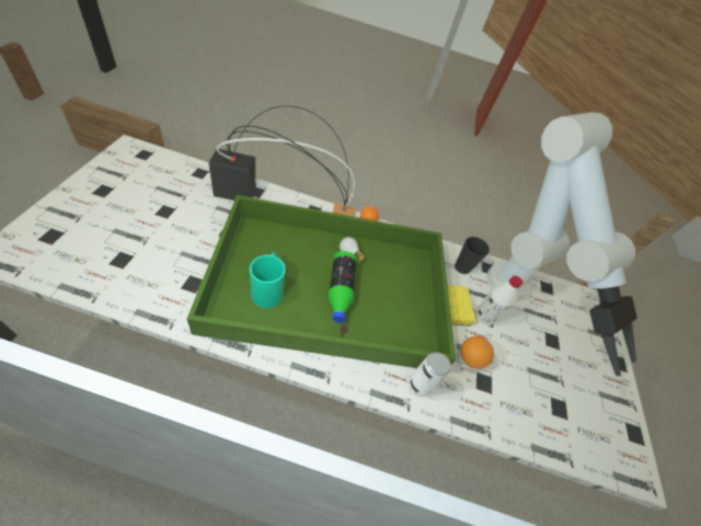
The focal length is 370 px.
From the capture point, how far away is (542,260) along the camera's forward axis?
3.042ft

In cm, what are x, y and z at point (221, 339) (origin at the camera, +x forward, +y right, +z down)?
(84.2, -29.4, 17.4)

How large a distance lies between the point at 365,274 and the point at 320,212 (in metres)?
0.219

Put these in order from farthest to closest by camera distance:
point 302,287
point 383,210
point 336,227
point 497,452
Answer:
point 383,210 → point 336,227 → point 302,287 → point 497,452

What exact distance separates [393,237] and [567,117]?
0.516 meters

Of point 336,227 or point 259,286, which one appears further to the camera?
point 336,227

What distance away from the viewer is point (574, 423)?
0.877 metres

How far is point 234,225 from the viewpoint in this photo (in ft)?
3.360

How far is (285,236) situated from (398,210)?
158.4cm

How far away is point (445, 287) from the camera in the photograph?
963mm

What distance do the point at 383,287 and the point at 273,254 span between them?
0.317 metres

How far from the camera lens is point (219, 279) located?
937mm

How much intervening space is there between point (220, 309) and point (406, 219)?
1.801 metres

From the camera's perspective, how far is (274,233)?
3.490 feet

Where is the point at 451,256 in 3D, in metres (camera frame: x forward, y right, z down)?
(1.141, 0.314, -0.019)

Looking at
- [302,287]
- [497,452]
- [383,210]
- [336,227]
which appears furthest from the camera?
[383,210]

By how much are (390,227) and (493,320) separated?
1.242ft

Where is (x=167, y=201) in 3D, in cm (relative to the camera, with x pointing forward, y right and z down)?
(107.0, -53.3, -18.0)

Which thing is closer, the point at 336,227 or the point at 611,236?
the point at 611,236

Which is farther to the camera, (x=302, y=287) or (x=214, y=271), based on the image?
(x=302, y=287)

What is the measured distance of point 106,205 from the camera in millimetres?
1020

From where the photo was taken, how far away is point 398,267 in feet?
3.511

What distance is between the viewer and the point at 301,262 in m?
1.019
